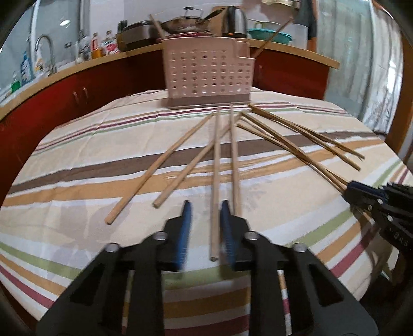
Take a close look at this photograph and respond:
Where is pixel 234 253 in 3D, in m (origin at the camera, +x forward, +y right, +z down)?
(0.067, 0.013, 0.040)

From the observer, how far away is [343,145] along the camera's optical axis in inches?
7.82

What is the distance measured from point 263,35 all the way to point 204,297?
1093 millimetres

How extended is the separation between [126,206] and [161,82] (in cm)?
84.2

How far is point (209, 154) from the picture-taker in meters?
0.188

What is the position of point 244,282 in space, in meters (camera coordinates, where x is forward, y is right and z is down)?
(0.085, 0.025, 0.077)

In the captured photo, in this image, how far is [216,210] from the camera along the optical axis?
0.419 ft

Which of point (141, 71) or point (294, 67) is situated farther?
point (141, 71)

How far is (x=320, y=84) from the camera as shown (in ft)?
1.709

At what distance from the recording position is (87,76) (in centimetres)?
50.1

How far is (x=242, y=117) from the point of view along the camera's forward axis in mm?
267

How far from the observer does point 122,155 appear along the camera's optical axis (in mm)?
190

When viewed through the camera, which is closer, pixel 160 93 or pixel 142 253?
pixel 142 253

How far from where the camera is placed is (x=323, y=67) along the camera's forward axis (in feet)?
1.502

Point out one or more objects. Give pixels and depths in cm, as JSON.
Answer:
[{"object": "pink perforated utensil holder", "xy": [209, 75], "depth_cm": 26.8}, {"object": "striped tablecloth", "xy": [77, 160], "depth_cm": 18.5}]

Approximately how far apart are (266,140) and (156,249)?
19.6cm

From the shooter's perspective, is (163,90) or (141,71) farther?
(141,71)

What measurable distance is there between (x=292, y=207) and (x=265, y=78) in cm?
67.3
